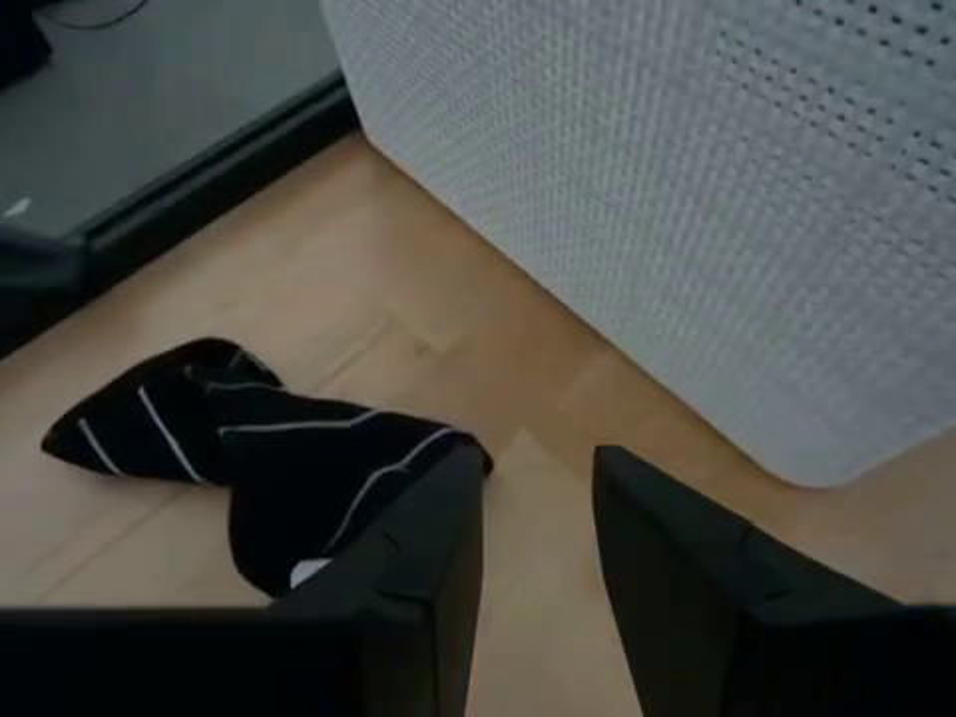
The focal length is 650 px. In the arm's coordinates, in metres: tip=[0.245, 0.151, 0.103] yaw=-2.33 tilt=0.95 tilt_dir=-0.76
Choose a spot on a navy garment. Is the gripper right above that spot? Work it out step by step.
Navy garment: at (196, 419)
Going straight down, the gripper lands at: (519, 620)
Offset right in the image ≈ -0.107 m
Offset up in the image ≈ 0.061 m
Image right, in the arm's axes = (cos(yaw), sin(yaw)) = (cos(-2.33), sin(-2.33)) = (-0.688, -0.725)
Image up, in the arm's axes = (-sin(yaw), cos(yaw)) = (0.725, -0.688)
Move = offset right × image right + offset up × image up = -0.107 × (-0.688, -0.725) + 0.061 × (0.725, -0.688) = (0.118, 0.036) m
Goal = tip + move = (0.245, 0.151) + (0.118, 0.036) = (0.363, 0.187) m
Length of the move = √(0.118² + 0.036²) = 0.123 m
Lined up (within 0.02 m)? 0.123 ≥ 0.02, so no
